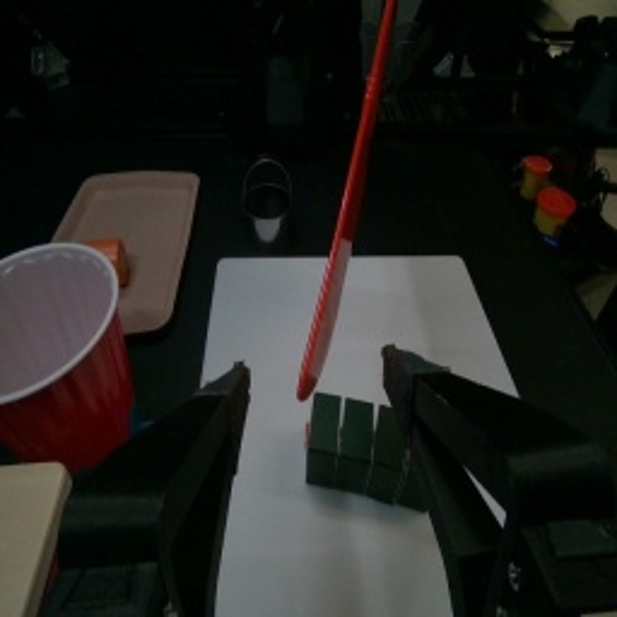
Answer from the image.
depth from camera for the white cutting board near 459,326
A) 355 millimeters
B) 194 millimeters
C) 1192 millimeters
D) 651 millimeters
A
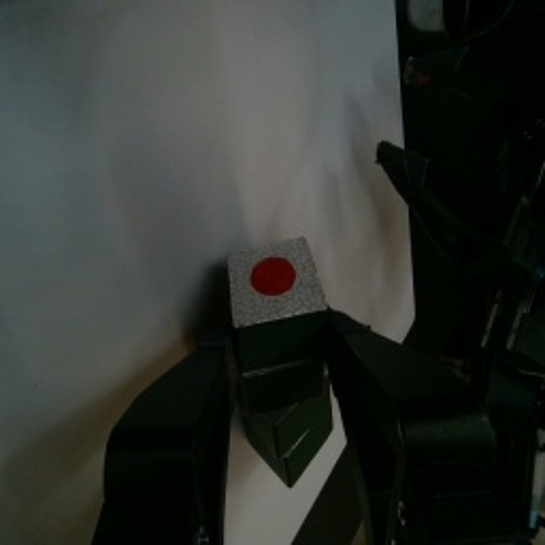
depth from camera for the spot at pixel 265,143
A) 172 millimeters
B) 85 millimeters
A
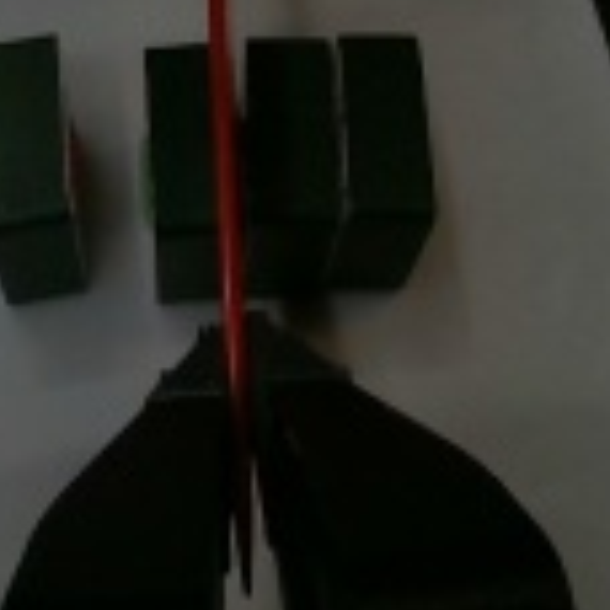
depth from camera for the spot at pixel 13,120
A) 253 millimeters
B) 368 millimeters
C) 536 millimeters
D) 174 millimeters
D
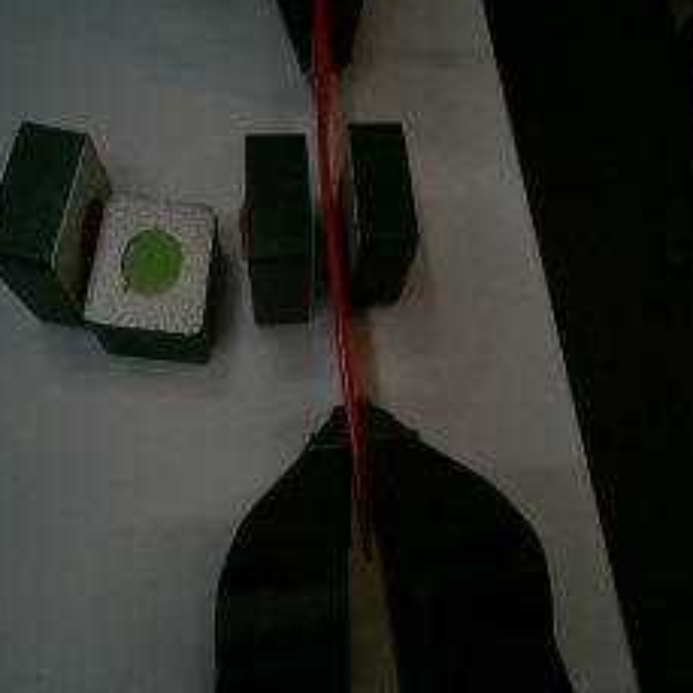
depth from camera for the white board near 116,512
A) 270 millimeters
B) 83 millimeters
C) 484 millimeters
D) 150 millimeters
D
